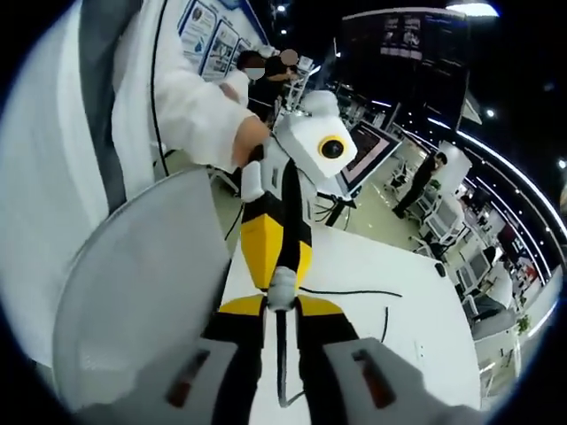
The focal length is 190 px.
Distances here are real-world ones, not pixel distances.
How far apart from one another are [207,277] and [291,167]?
0.279m

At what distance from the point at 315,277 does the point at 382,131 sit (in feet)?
1.689

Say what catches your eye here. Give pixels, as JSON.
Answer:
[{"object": "cable gland", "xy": [281, 287]}]

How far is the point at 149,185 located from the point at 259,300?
215 mm

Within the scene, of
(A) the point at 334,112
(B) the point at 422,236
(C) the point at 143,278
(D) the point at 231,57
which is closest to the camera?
(A) the point at 334,112

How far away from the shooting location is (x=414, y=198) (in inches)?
117.52

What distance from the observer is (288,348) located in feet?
0.984

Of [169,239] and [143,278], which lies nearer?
[143,278]

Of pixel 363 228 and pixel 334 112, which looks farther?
pixel 363 228

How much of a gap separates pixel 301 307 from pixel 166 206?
0.722ft

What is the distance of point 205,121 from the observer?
0.698 ft

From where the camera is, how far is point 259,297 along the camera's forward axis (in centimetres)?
10.6

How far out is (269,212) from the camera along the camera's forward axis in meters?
0.133

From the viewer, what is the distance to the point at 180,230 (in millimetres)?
253

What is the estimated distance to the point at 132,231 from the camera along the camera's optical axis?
0.538 feet

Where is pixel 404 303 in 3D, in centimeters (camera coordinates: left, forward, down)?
(-41.4, 48.5, 31.1)

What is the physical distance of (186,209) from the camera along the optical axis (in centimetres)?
26.2

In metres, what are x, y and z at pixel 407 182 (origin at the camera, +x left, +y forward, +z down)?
(-2.796, 3.487, -0.679)
